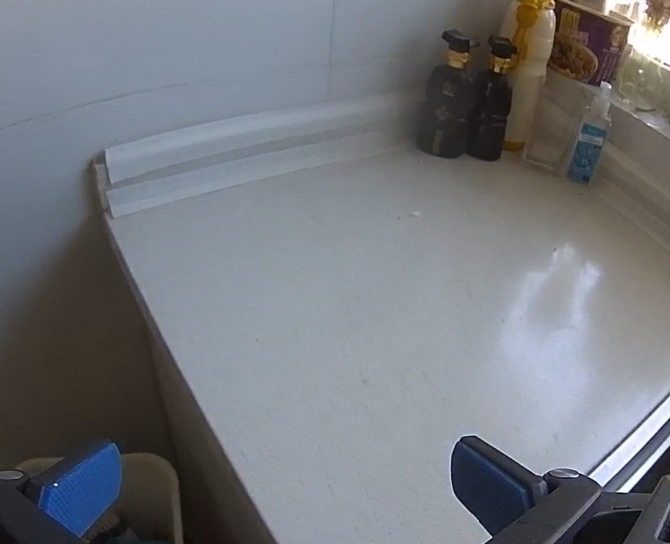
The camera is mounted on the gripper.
The range from the camera to the bin located at column 160, row 490 is 58.8 centimeters.
The range from the camera to the spot at column 180, row 208 is 49.4 centimeters.
The range from the camera to the white countertop located at column 393, row 307 is 41.6 centimeters.
The range from the camera to the purple noodle cup located at column 587, row 42 is 59.8 centimeters.
